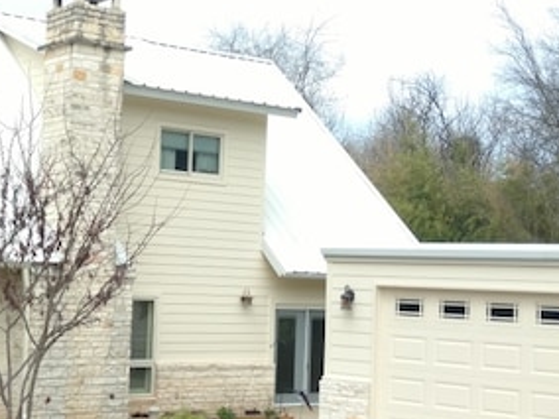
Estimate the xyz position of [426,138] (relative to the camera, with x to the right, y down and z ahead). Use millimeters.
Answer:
(5583, -2716, 44623)

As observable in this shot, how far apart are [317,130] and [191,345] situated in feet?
26.2

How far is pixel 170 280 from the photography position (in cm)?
1930

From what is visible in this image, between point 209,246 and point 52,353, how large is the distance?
396 cm

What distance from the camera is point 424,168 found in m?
34.0

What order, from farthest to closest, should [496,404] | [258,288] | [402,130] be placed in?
[402,130] > [258,288] > [496,404]

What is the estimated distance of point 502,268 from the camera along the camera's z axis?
1335 cm

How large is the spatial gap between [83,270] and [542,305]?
7.07m

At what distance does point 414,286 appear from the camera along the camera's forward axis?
14.1 metres

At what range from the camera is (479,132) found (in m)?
46.0

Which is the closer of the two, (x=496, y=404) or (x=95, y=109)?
(x=496, y=404)

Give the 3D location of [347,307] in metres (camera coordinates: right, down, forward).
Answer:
(0.85, 1.24, 14.53)

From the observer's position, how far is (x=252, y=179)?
20.7m

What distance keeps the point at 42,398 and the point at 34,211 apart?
4684 mm

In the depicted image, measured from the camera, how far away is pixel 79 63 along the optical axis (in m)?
17.4

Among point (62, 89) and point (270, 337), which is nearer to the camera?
point (62, 89)

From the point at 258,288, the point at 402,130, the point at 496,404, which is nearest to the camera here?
the point at 496,404

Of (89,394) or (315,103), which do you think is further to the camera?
(315,103)

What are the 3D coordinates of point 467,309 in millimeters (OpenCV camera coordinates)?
(2191, 1180, 13667)

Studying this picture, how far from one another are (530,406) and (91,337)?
7224 mm

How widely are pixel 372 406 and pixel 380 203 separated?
1010 centimetres

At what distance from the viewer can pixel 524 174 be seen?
116 ft

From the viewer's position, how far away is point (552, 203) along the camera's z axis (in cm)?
3453
